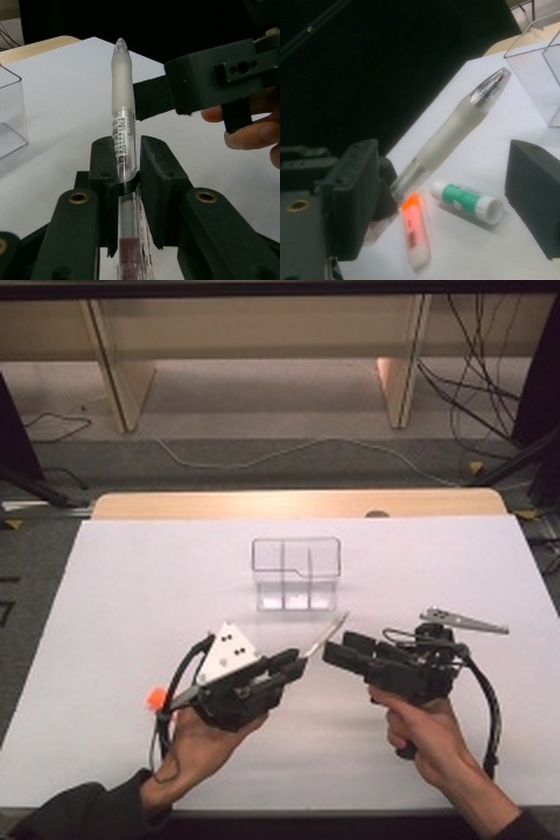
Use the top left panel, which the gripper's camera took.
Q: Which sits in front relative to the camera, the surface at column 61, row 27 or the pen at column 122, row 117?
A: The pen at column 122, row 117.
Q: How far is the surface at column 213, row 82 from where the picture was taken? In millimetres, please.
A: 111 millimetres.
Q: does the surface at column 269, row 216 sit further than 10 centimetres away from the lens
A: Yes.
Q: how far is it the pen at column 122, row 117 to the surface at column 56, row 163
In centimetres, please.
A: 20.3 centimetres.
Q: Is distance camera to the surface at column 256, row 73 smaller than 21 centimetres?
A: Yes.
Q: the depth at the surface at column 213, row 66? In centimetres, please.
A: 11.0 centimetres.
